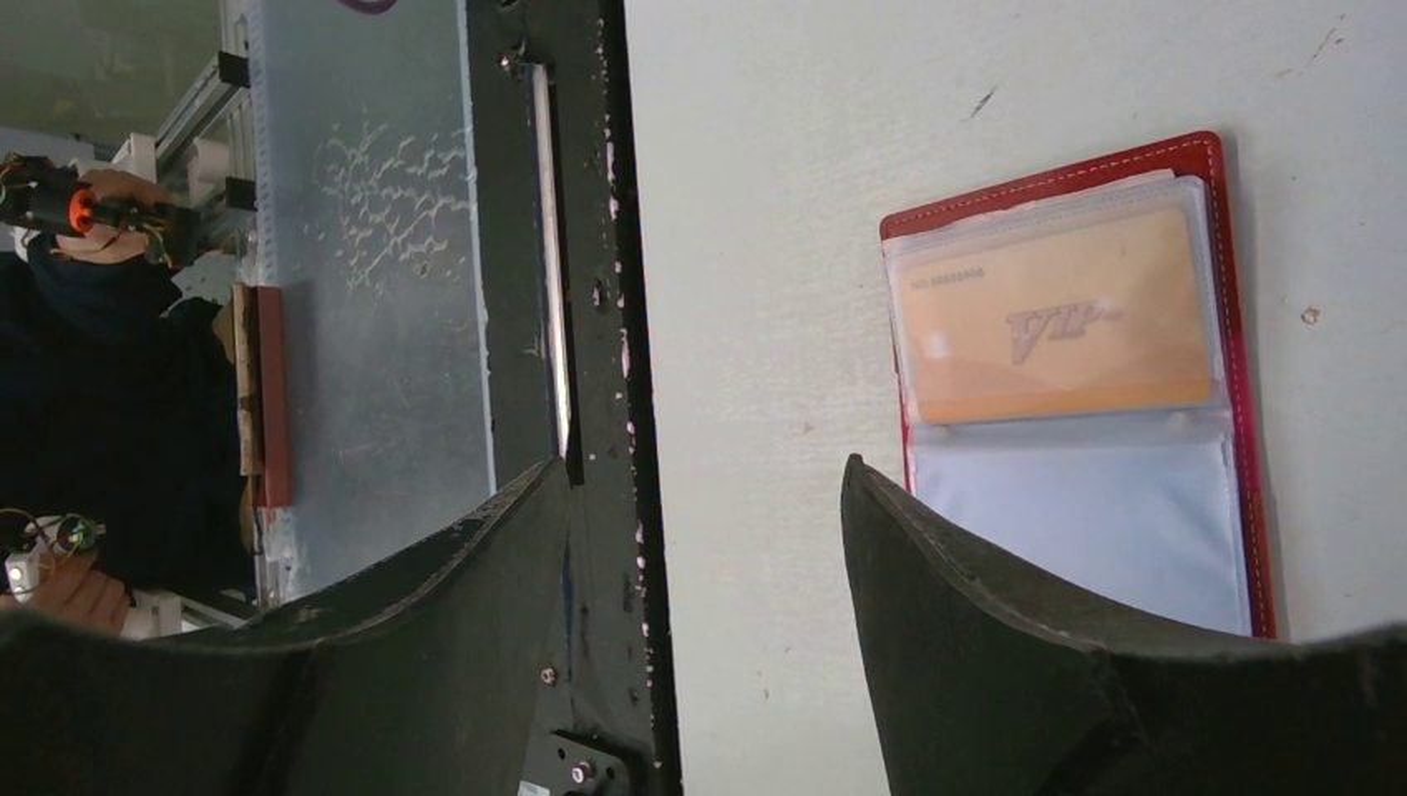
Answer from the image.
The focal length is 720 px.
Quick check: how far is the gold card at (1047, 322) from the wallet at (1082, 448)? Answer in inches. 1.6 in
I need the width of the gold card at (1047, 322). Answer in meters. 0.055 m or so.
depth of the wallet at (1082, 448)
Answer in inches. It's roughly 8.6 in from the lens.
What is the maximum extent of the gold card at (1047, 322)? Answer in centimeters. Probably 8.6 cm.
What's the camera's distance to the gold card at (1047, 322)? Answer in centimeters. Depth: 21.9 cm.
